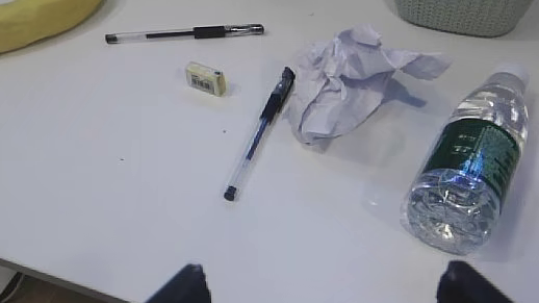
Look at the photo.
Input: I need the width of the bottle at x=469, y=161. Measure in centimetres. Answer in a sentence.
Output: The bottle at x=469, y=161 is roughly 6 cm across.
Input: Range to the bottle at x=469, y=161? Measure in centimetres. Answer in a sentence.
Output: The distance between the lens and the bottle at x=469, y=161 is 34 cm.
